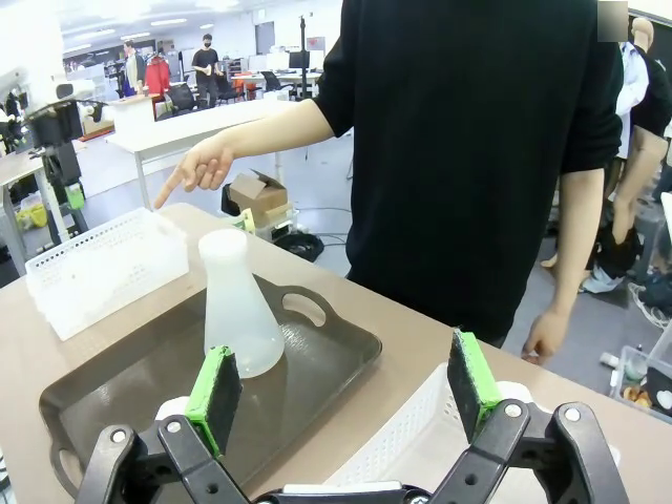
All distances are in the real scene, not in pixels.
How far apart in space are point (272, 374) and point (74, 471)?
0.281 meters

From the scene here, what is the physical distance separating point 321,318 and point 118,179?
13.908 ft

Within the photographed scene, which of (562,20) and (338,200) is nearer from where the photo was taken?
(562,20)

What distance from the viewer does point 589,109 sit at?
0.377 meters

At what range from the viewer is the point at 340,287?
0.610m

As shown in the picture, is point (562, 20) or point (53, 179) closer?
point (562, 20)

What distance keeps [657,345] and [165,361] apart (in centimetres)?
161.7

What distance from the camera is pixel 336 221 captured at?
274.8cm

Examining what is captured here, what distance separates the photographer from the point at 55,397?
1.246 feet

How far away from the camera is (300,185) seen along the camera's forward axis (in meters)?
3.358

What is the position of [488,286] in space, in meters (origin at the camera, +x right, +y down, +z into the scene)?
(0.225, 0.037, 0.534)

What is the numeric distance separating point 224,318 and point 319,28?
6.433 metres

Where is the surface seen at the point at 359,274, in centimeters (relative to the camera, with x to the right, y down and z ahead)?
(4.0, 2.4, 66.7)

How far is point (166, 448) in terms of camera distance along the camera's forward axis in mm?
81

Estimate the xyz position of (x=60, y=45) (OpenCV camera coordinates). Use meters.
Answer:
(-0.433, -0.338, 0.410)

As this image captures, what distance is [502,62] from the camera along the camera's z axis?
0.373 m

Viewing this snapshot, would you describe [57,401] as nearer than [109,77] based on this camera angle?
Yes

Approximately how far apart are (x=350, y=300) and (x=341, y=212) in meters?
2.342

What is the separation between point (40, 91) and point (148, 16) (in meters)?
5.910

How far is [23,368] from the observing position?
0.435 m

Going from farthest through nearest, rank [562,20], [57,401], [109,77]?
1. [109,77]
2. [57,401]
3. [562,20]

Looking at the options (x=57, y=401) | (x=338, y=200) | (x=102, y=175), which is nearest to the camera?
(x=57, y=401)

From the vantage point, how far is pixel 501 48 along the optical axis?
0.366 metres
